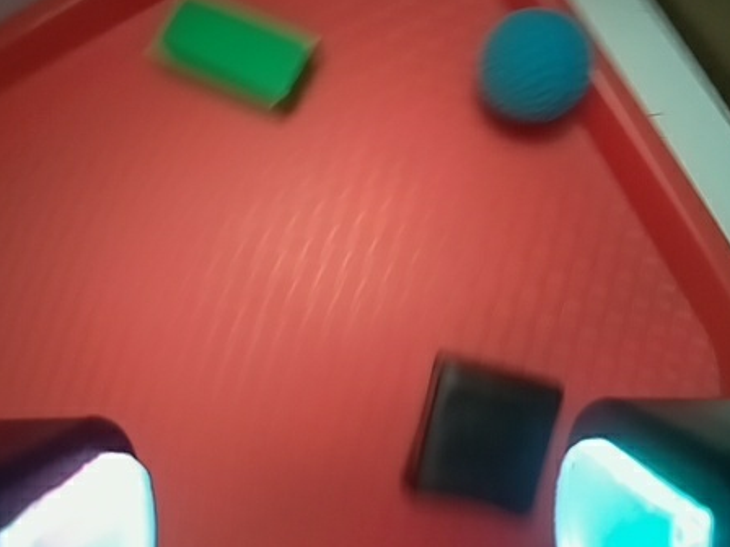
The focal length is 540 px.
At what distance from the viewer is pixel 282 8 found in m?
0.23

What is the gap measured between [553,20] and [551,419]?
0.493ft

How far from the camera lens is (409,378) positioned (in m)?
0.21

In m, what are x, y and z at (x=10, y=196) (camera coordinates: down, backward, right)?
(-0.033, -0.218, -0.153)

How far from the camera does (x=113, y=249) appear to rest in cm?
21.5

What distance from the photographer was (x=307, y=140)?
0.22 meters

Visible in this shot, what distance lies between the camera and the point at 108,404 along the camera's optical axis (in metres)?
0.21

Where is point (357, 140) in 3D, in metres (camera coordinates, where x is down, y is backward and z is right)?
(-0.054, -0.219, -0.003)

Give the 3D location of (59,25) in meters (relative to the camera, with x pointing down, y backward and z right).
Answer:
(-0.107, -0.216, -0.132)

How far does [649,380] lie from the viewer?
0.20 m

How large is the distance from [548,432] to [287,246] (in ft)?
0.39

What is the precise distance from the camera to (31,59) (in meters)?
0.22

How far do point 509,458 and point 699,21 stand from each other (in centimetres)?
19.1

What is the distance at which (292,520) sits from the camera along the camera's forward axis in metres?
0.20

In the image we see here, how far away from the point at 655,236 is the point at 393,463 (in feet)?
0.44

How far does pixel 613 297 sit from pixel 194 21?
8.07 inches

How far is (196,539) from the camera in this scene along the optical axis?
0.20 m

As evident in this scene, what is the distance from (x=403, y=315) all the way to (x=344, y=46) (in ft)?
0.38
